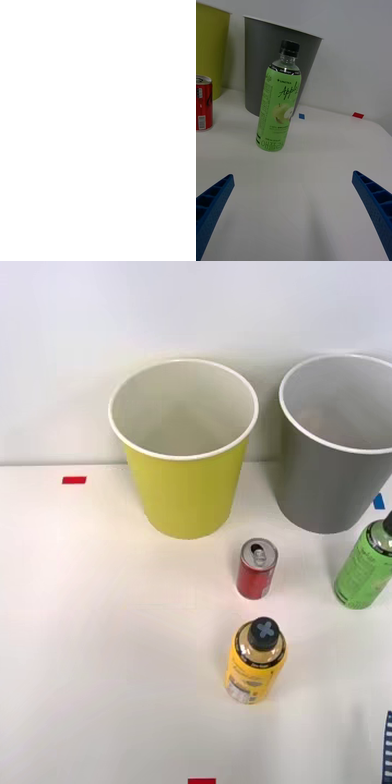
<question>Identify whichever of the short red can at x=203, y=103 and the gray bin at x=262, y=65 lies farther from the camera.</question>
<answer>The gray bin</answer>
<question>How much distance separates the camera from the spot at pixel x=210, y=23 in cm?</question>
<answer>35.0 cm</answer>
<question>Which of the green plastic bottle at x=278, y=103 and the spot at pixel x=364, y=101 is the camera farther from?</question>
<answer>The spot at pixel x=364, y=101</answer>
<question>At what distance from the camera does the light green bin at x=210, y=48 appear in cm?</question>
<answer>37.9 cm</answer>
<question>Could you check if the spot at pixel x=344, y=80 is closer to the camera than 30 cm? True or false?</question>
<answer>False</answer>
<question>Say how much deeper the spot at pixel x=340, y=10 sits than the spot at pixel x=309, y=221. Measure in cm.</question>
<answer>22.9 cm</answer>
